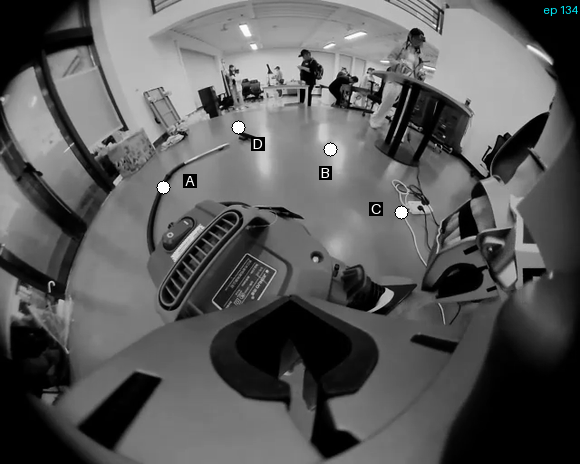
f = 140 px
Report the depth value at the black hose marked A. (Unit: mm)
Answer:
958 mm or so.
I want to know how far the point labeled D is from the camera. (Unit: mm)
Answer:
Roughly 1658 mm.
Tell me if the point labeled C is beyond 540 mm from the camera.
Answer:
yes
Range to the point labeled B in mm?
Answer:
Its depth is about 1196 mm.
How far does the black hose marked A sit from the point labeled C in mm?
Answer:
I'd say 1924 mm.
